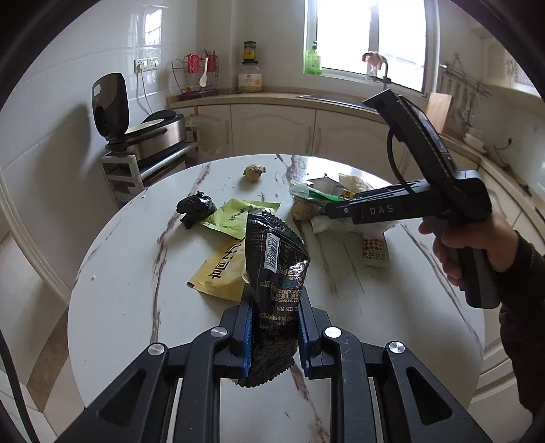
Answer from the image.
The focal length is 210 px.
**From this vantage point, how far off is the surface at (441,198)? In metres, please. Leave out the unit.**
0.141

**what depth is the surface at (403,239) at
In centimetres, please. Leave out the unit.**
29.5

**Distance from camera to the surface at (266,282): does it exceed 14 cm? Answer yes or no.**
no

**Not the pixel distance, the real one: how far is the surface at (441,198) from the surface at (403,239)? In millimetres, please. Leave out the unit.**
169

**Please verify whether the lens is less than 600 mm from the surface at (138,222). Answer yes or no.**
yes

